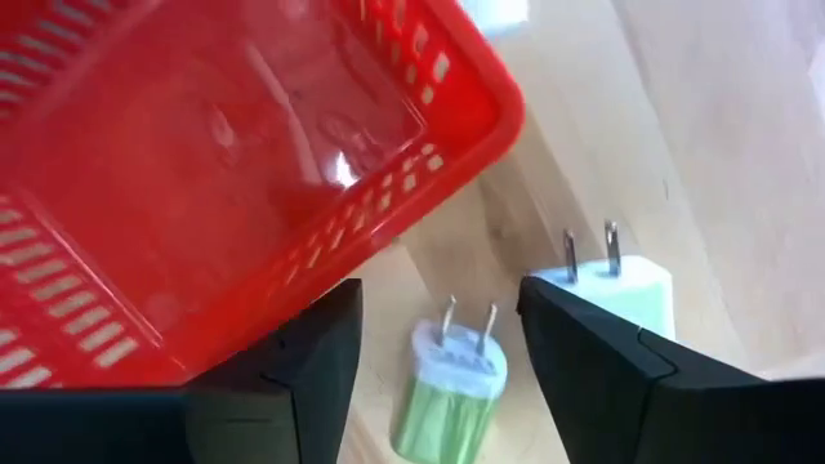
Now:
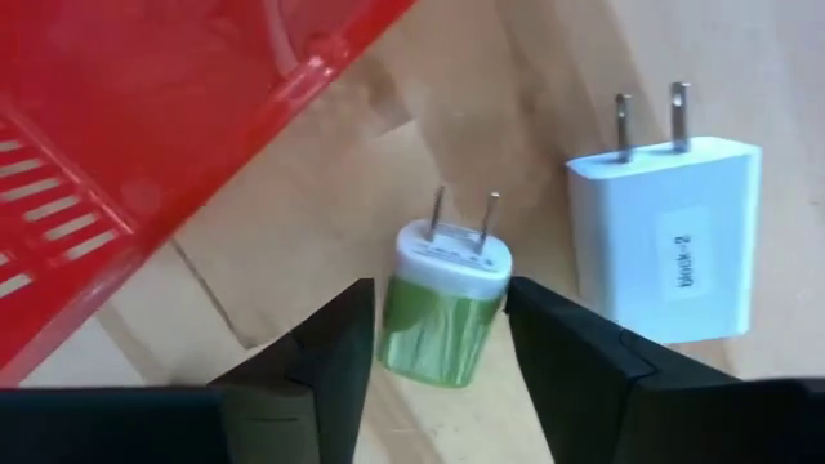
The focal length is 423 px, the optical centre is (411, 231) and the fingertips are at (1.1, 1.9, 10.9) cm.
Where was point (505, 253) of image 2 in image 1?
[501, 356]
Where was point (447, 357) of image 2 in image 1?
[451, 445]
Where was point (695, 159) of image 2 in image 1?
[627, 283]
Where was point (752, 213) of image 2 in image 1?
[671, 329]
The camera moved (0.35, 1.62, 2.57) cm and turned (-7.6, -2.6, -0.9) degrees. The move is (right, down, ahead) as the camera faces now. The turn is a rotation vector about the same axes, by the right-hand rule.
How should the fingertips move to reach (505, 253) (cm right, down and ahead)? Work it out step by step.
Same point in image 1: (501, 356)
Lens distortion: small
Corrected for the turn = (501, 356) rotated by (7.6, 2.6, 0.9) degrees = (517, 299)
Disparity in y = 299 - 253 = 46 px
Pixels from centre = 299 - 231 = 68 px
Depth = (focal length × move down - pixels from centre × move ahead) / disparity = (423 × 1.62 - 68 × 2.57) / 46 = (685.26 - 174.76) / 46 = 510.5 / 46 = 11.1 cm
Right of the camera = (x - centre x) × depth / focal length = (505 - 411) × 11.1 / 423 = 2.5 cm
Down from the camera = (y - centre y) × depth / focal length = (253 - 231) × 11.1 / 423 = 0.6 cm
From the fingertips = (right, down, depth) - fingertips = (2.5, 0.6, 11.1) - (1.1, 1.9, 10.9) = (1.4, -1.3, 0.2) cm
Would the fingertips close on that exact spot? maybe
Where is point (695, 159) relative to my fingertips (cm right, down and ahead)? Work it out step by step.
Same point in image 1: (627, 283)
Lens distortion: small
Corrected for the turn = (627, 283) rotated by (7.6, 2.6, 0.9) degrees = (649, 231)
Disparity in y = 231 - 159 = 72 px
Pixels from centre = 231 - 231 = 0 px
Depth = (focal length × move down - pixels from centre × move ahead) / disparity = (423 × 1.62 - 0 × 2.57) / 72 = (685.26 - 0) / 72 = 685.26 / 72 = 9.5 cm
Right of the camera = (x - centre x) × depth / focal length = (695 - 411) × 9.5 / 423 = 6.4 cm
Down from the camera = (y - centre y) × depth / focal length = (159 - 231) × 9.5 / 423 = -1.6 cm
From the fingertips = (right, down, depth) - fingertips = (6.4, -1.6, 9.5) - (1.1, 1.9, 10.9) = (5.3, -3.5, -1.4) cm
Would the fingertips close on that exact spot? no
